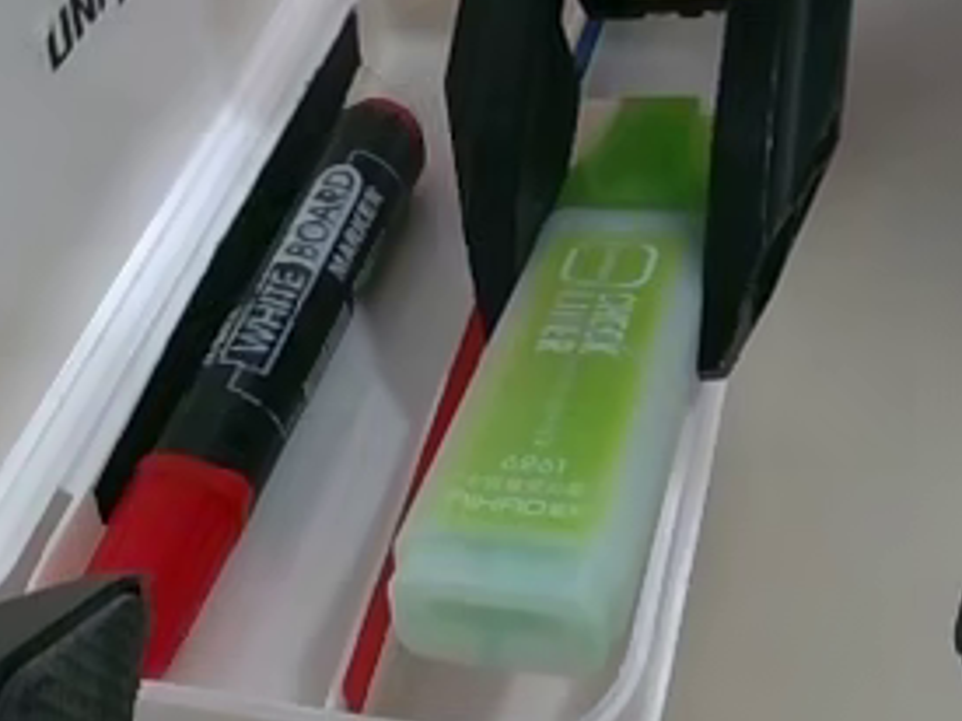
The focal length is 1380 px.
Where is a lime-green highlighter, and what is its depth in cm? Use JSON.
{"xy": [571, 386], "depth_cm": 16.2}
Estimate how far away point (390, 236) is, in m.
0.27
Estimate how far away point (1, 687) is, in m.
0.08
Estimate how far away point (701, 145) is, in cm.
19.0
